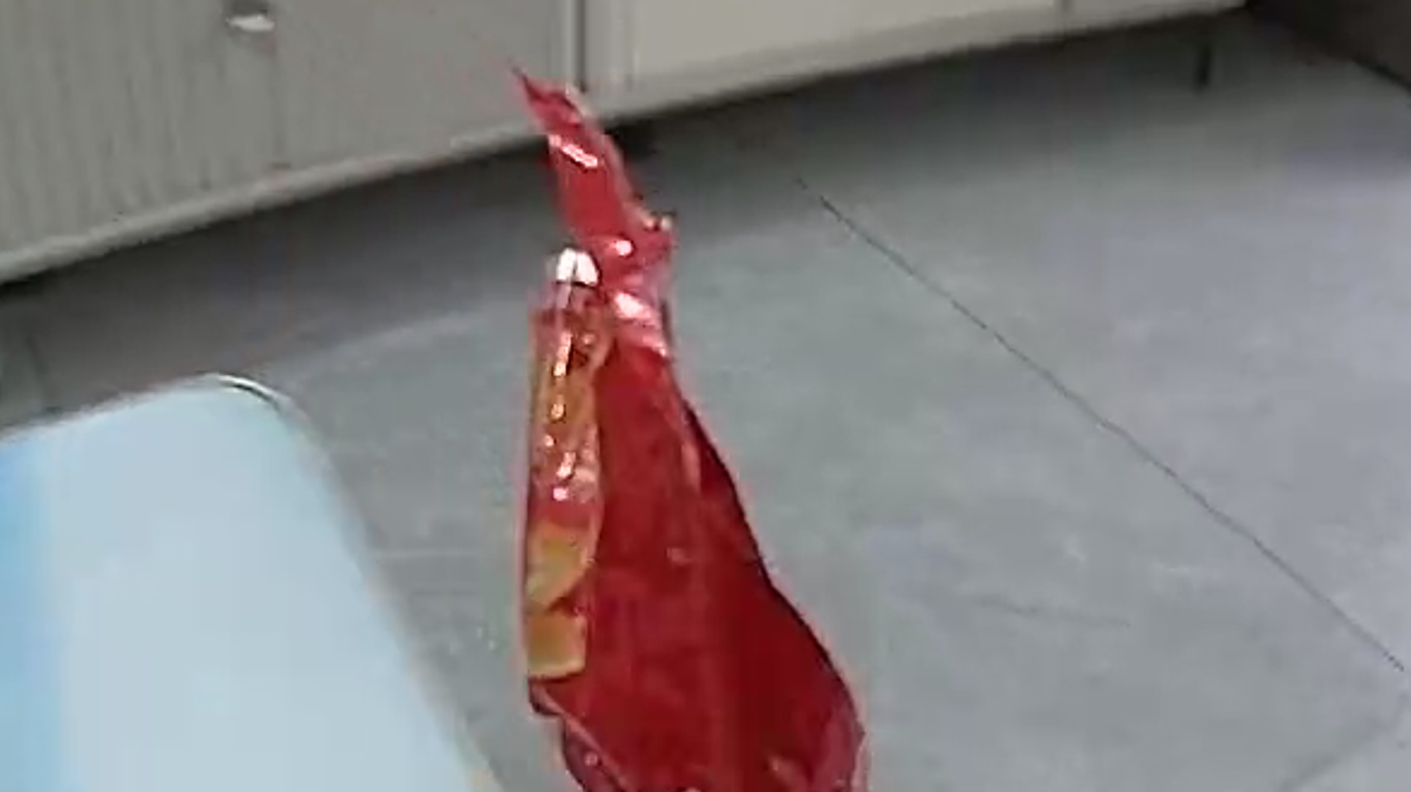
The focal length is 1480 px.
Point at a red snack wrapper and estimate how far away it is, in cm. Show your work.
Position in the image: (709, 735)
Edges: (550, 723), (812, 635)
Span in pixels = √((812 - 550)² + (723 - 635)²) = 276 px
Physical span ≈ 2.1 cm
Distance from the camera = focal length · physical span / span in pixels = 1480 · 2.1 / 276 = 11.3 cm
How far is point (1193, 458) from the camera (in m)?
1.214
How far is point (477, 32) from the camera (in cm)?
125.6
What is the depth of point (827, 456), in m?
1.189
